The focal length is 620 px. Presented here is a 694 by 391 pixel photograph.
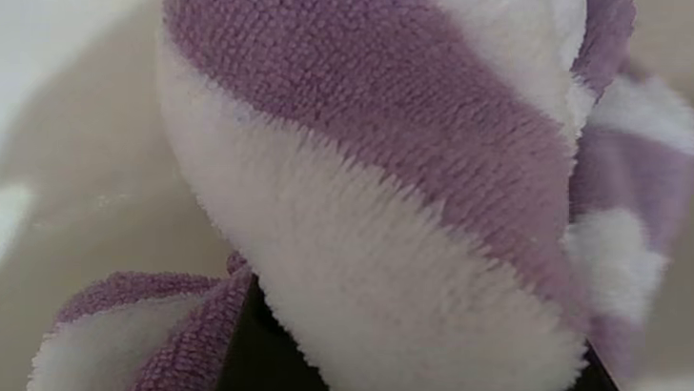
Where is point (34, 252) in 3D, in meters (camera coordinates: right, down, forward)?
(-0.120, 0.022, 0.234)

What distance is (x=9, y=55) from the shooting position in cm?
22.0

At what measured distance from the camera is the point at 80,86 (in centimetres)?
22.4

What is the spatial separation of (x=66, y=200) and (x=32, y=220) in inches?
0.60

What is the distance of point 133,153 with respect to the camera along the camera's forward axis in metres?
0.231

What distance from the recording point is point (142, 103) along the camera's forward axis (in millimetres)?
226

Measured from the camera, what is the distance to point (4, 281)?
0.766 feet

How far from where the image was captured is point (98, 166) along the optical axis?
231 millimetres

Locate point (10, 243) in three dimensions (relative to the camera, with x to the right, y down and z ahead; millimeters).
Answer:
(-130, 18, 233)

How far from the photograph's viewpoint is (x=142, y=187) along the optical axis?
233 millimetres

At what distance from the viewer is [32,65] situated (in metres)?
0.221

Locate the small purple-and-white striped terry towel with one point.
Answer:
(402,153)
